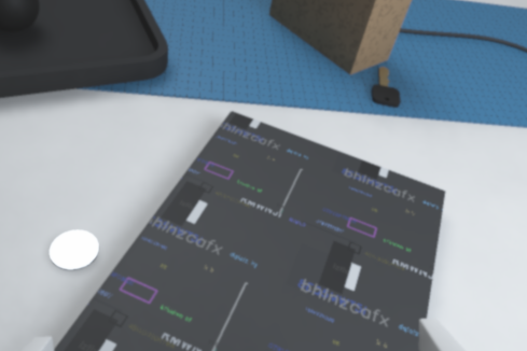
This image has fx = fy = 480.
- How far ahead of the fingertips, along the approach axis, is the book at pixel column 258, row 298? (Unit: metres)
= 0.076
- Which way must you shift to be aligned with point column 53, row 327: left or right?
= left
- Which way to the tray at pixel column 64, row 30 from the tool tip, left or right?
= left
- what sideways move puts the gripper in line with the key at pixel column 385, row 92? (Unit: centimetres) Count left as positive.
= -10.6
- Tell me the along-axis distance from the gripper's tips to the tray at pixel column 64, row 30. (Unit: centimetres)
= 25.1
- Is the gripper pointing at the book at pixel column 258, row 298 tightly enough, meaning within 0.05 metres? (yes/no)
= yes
